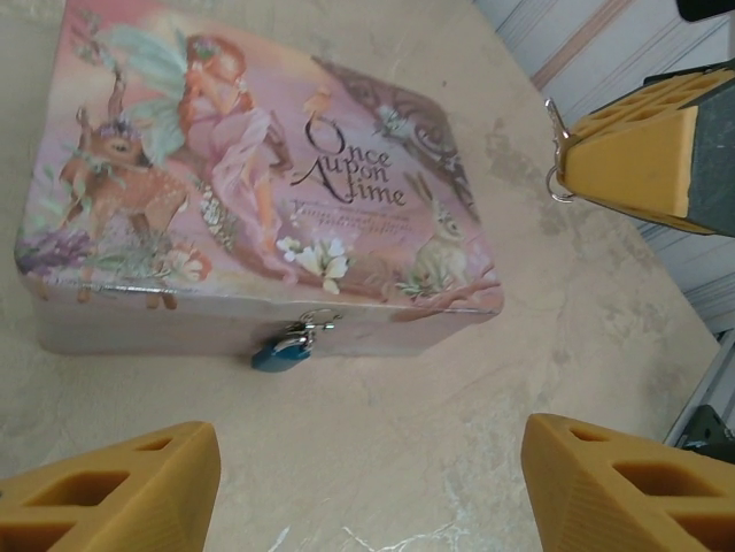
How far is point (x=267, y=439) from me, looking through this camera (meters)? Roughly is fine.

0.25 m.

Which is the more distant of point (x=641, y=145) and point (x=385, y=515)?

Point (x=385, y=515).

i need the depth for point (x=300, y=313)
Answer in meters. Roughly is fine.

0.21 m.

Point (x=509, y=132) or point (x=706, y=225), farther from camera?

Point (x=509, y=132).

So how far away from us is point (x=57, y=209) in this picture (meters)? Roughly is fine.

0.17 m.

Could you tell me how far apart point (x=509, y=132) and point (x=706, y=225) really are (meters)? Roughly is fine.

0.45 m.

